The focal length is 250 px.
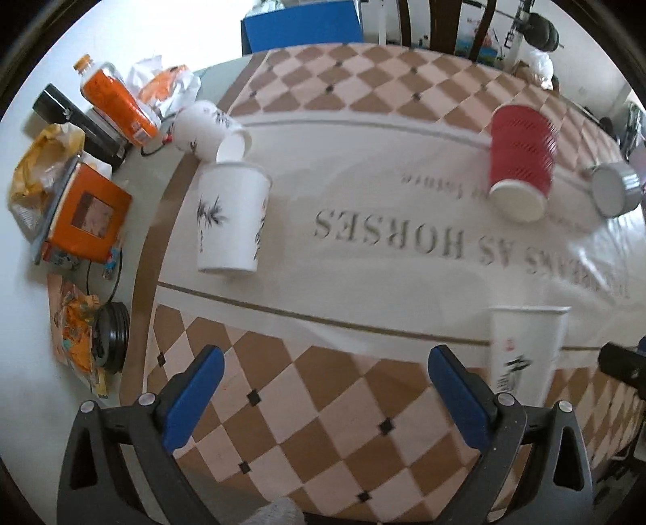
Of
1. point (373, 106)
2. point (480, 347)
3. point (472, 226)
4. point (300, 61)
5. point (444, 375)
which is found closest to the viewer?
point (444, 375)

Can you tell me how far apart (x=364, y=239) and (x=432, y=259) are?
6.4cm

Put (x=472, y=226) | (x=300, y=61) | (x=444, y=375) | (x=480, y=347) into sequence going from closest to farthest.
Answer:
(x=444, y=375) < (x=480, y=347) < (x=472, y=226) < (x=300, y=61)

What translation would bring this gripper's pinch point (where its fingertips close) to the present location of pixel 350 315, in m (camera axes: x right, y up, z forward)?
(0.021, 0.000, 0.075)

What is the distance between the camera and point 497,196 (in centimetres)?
18.7

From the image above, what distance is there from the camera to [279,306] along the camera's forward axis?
0.709 feet

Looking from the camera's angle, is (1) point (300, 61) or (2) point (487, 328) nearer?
(2) point (487, 328)

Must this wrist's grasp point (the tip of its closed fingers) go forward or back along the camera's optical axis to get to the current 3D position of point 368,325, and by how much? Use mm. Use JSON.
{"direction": "forward", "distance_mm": 71}

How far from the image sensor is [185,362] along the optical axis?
0.707 ft

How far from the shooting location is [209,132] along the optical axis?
8.40 inches

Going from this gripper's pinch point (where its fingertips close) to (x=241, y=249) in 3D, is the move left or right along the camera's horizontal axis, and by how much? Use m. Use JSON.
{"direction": "left", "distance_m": 0.065}

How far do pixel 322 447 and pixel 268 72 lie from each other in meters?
0.519

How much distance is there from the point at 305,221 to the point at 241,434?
21.7 cm

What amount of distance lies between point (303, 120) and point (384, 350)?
10.80 inches

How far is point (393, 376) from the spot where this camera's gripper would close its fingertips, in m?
0.096

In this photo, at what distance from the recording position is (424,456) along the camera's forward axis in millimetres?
165

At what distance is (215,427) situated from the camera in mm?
196

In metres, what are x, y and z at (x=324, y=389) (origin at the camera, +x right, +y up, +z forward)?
(0.000, -0.097, 0.194)

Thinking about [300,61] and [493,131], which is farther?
[300,61]

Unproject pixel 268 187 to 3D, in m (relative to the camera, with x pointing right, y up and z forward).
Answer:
(-0.051, 0.078, 0.211)

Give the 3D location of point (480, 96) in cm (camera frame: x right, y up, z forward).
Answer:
(23.5, 26.7, 24.5)

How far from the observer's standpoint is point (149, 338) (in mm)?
228

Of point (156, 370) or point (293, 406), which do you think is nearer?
point (293, 406)

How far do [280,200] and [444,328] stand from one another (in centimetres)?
19.8

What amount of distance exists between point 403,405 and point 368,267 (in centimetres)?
12.5

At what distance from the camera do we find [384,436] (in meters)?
0.176

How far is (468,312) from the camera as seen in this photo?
191mm
